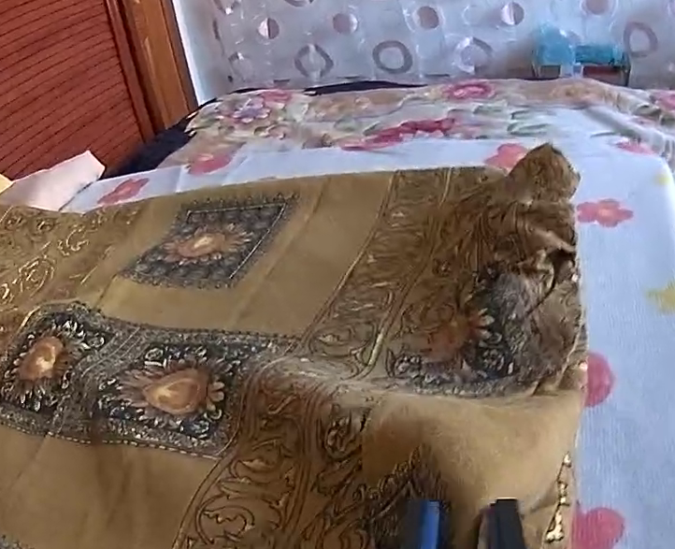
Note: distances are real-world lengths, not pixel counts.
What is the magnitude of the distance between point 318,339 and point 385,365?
4.2cm

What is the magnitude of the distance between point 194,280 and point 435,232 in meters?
0.142

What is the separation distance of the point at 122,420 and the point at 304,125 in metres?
1.241

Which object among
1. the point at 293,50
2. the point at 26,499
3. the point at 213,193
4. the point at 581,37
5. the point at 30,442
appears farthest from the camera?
the point at 293,50

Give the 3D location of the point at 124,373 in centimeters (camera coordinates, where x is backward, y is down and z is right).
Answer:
(-26.8, 4.4, -10.5)

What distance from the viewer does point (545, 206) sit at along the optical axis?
25.7 cm

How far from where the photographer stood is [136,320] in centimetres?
31.5

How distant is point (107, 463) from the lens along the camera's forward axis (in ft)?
0.721

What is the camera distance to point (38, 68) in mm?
1156

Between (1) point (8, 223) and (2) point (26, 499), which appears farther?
(1) point (8, 223)

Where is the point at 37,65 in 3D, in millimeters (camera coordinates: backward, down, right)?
(-1155, -498, -707)

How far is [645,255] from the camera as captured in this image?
0.274m

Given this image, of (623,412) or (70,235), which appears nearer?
(623,412)

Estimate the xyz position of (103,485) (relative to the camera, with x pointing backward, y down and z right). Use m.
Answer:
(-0.211, 0.080, -0.099)

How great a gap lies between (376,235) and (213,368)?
0.401ft

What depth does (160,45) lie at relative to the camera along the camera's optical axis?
2.212 m

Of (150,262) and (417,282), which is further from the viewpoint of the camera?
(150,262)

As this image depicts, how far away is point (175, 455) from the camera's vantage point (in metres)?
0.211

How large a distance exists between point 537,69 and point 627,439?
6.255 ft

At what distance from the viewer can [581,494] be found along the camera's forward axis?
173 mm

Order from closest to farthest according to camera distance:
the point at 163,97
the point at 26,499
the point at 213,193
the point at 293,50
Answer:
the point at 26,499
the point at 213,193
the point at 163,97
the point at 293,50

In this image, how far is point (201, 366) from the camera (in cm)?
25.4

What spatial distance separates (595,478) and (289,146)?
1.198 meters
